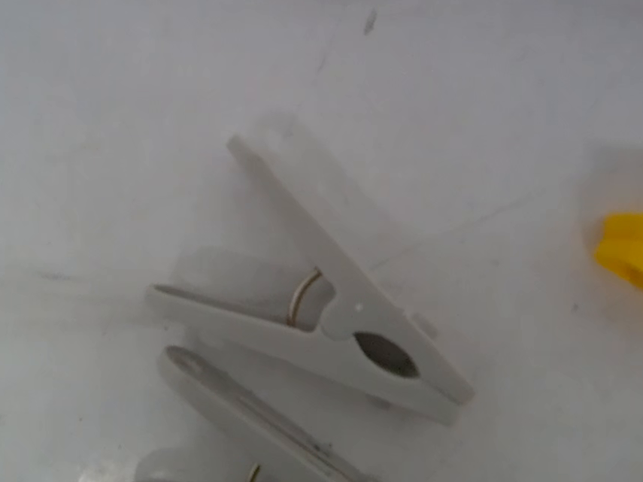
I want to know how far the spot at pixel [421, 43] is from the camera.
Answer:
9.2 cm or so.
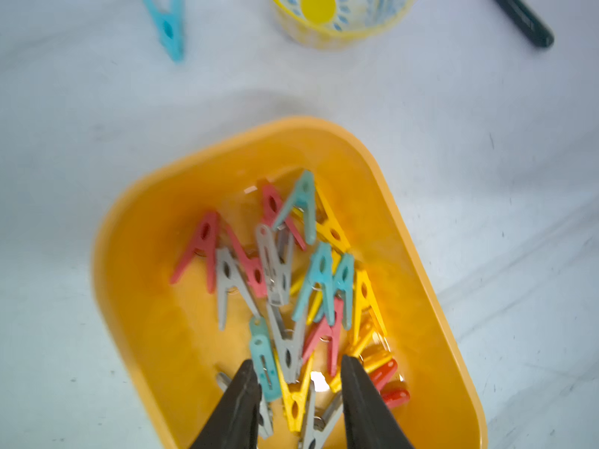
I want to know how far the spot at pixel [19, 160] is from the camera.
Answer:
16.1 cm or so.
